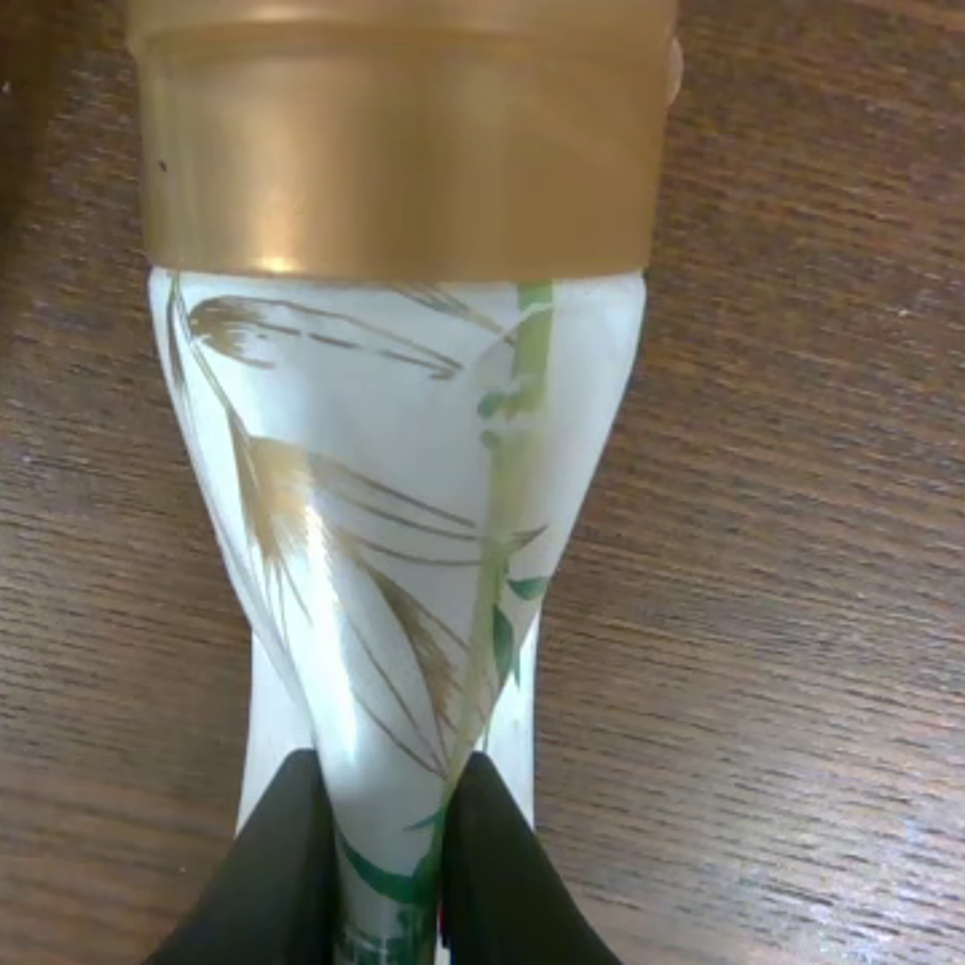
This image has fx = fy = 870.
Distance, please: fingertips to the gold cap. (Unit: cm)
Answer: 6.7 cm
